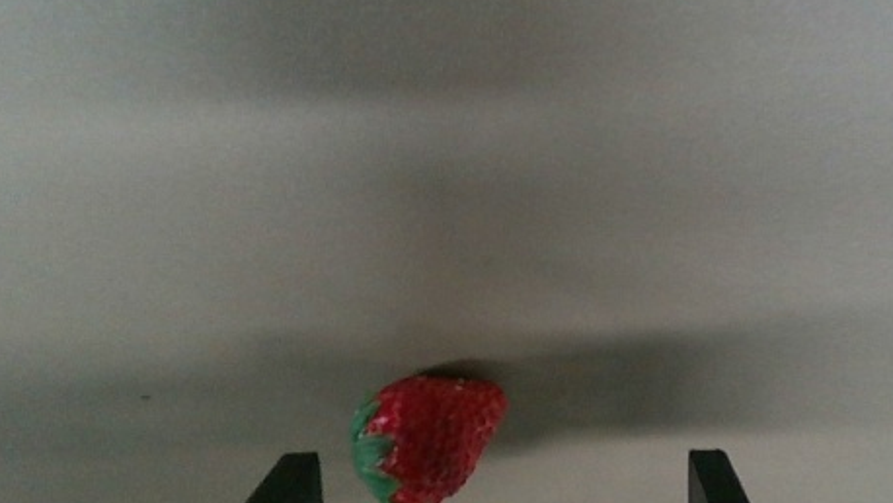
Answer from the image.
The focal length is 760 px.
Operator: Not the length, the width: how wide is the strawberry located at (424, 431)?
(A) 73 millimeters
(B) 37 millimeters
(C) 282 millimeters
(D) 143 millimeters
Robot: B
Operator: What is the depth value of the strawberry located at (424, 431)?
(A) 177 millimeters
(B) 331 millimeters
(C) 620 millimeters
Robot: A
